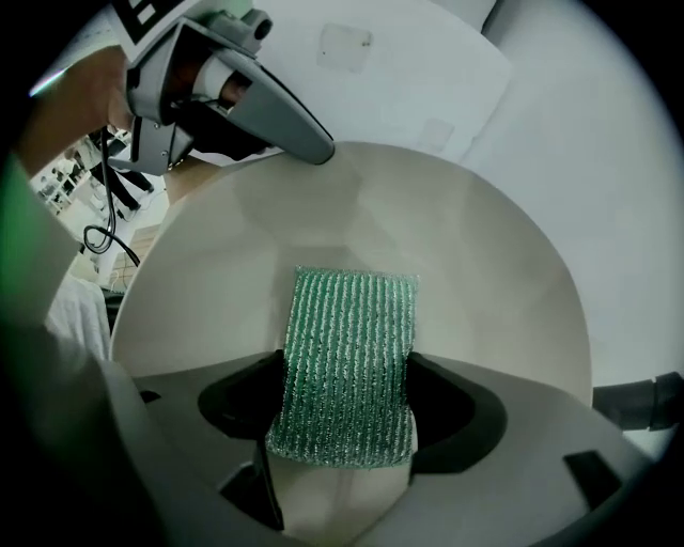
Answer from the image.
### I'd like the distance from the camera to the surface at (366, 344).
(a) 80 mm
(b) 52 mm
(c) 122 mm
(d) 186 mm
a

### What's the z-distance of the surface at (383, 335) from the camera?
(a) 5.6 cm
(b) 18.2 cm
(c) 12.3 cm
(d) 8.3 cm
d

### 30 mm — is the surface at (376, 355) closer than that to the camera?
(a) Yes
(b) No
b

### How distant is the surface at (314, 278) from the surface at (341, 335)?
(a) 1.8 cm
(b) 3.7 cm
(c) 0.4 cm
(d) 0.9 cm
b

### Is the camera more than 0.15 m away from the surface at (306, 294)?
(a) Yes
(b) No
b

